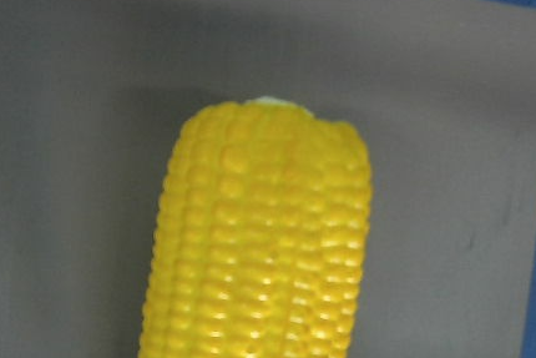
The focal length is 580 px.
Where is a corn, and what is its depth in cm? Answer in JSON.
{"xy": [249, 308], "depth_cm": 12.5}
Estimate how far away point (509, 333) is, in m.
0.178
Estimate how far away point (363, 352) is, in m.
0.174
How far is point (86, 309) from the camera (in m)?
0.166
